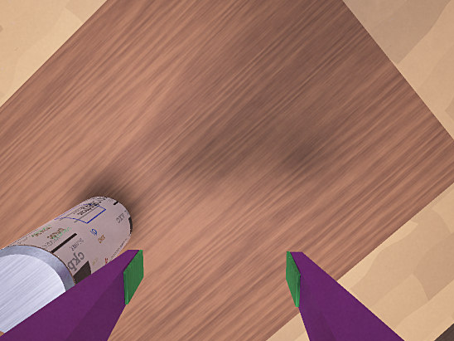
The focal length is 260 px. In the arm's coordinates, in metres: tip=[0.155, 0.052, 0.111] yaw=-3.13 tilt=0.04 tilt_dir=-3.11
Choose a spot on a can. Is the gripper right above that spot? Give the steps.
Can: pixel (50, 260)
Going straight down, the gripper lands at: (216, 200)
Offset right in the picture ≈ -0.107 m
Offset up in the picture ≈ -0.003 m
Picture right, in the arm's axes = (cos(yaw), sin(yaw)) = (cos(-3.13), sin(-3.13)) = (-1.000, -0.012)
Picture up, in the arm's axes = (-sin(yaw), cos(yaw)) = (0.012, -1.000)
Move = offset right × picture right + offset up × picture up = -0.107 × (-1.000, -0.012) + (-0.003) × (0.012, -1.000) = (0.107, 0.004) m
New position = tip + move = (0.155, 0.052) + (0.107, 0.004) = (0.262, 0.056) m
Distance to move = √(0.107² + 0.004²) = 0.107 m
Lined up (within 0.02 m)? 0.107 ≥ 0.02, so no
